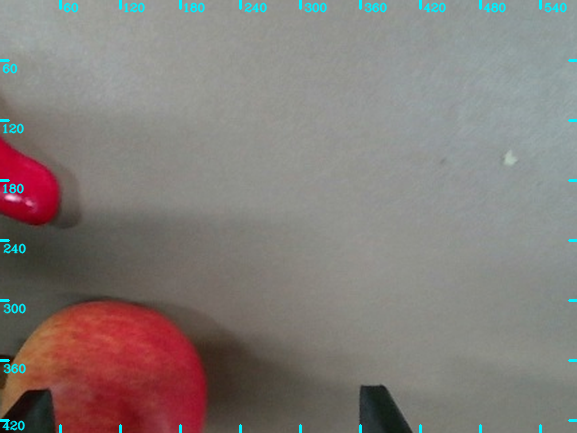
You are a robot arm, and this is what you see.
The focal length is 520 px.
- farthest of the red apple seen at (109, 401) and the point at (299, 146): the point at (299, 146)
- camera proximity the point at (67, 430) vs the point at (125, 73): the point at (67, 430)
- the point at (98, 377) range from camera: 17.3 cm
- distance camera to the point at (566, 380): 21.9 cm
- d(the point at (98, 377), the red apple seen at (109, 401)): 0.9 cm
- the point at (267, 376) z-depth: 22.7 cm
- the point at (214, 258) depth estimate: 22.5 cm
